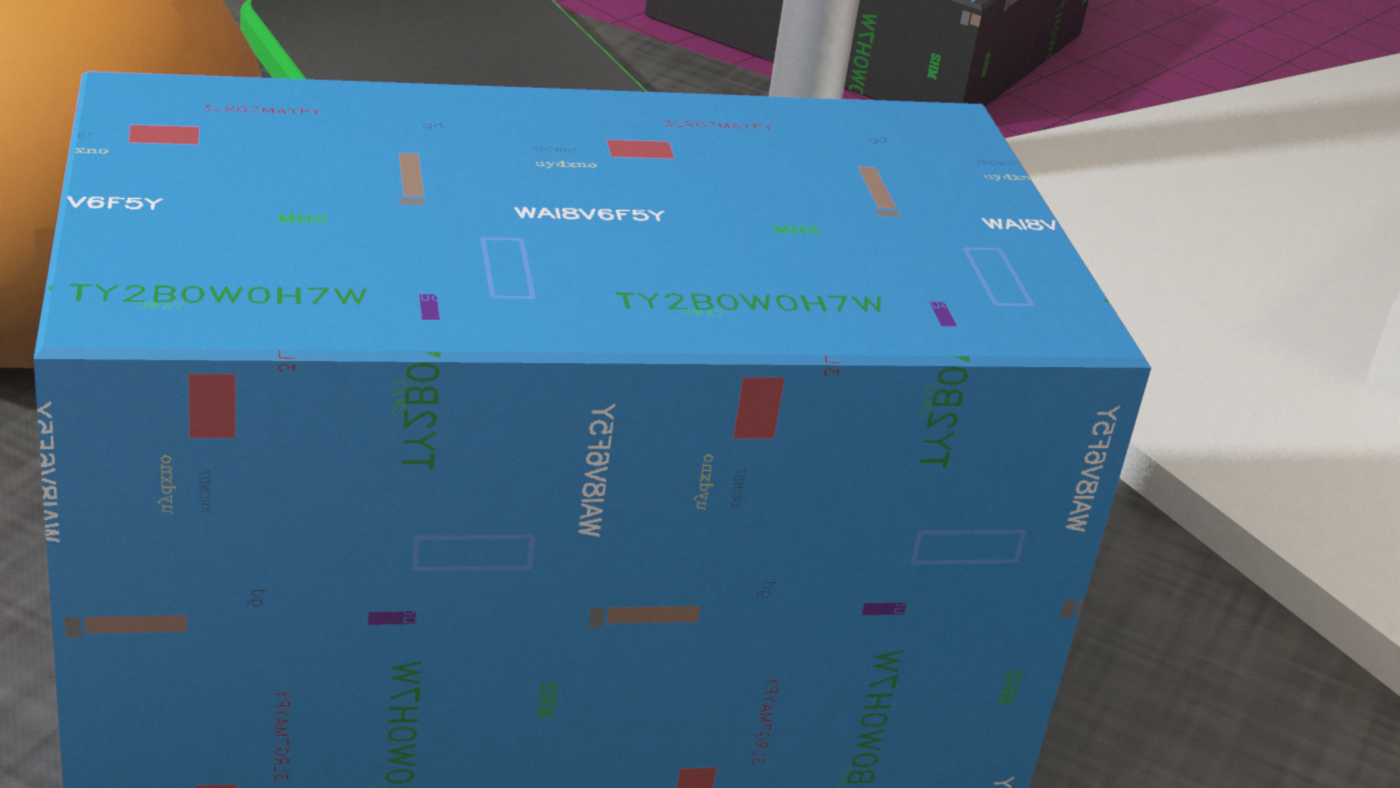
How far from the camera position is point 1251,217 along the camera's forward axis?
409 mm

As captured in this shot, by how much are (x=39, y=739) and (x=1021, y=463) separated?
129mm

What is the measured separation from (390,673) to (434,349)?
4.4 cm

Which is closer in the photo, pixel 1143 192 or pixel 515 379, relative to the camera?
pixel 515 379

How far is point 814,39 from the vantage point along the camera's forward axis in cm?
37.2

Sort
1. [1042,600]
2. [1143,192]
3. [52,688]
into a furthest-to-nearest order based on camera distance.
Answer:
[1143,192]
[52,688]
[1042,600]

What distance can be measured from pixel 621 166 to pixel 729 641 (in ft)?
0.196

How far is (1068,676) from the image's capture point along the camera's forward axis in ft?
0.964

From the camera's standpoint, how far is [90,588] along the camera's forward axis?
0.719 ft

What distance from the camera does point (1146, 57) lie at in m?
0.493

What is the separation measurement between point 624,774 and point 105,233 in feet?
0.292

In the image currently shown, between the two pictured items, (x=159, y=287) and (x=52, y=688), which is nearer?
(x=159, y=287)

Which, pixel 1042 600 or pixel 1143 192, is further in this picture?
pixel 1143 192

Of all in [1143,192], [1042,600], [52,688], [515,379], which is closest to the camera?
[515,379]

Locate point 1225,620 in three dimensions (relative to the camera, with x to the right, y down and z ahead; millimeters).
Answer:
(80, 34, 310)

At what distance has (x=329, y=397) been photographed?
0.211 metres

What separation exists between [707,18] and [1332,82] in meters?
0.146

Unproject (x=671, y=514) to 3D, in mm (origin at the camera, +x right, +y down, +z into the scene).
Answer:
(-3, 13, 227)

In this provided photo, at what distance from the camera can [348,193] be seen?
236mm

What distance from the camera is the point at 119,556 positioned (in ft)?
0.714

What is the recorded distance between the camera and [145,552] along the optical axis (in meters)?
0.218

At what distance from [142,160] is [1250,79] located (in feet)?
1.065

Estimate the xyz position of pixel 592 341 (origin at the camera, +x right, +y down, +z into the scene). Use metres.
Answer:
(-0.011, -0.006, 0.216)
